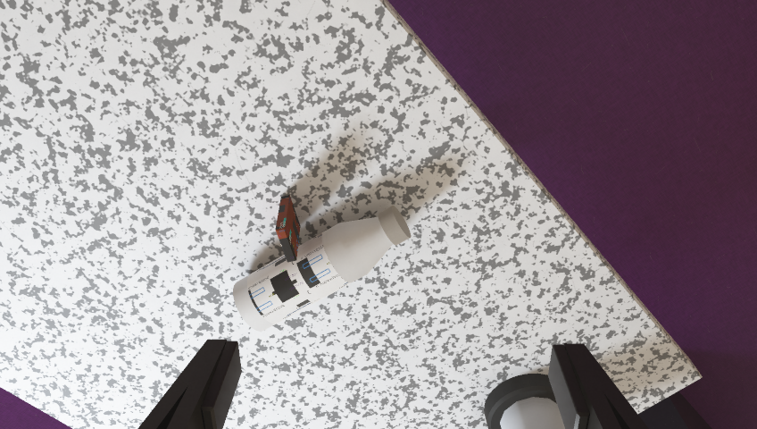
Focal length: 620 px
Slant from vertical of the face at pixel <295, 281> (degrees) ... 63 degrees
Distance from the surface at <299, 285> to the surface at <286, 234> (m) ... 0.05 metres
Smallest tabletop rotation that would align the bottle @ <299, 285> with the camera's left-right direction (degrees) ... 32 degrees
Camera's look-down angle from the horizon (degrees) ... 60 degrees
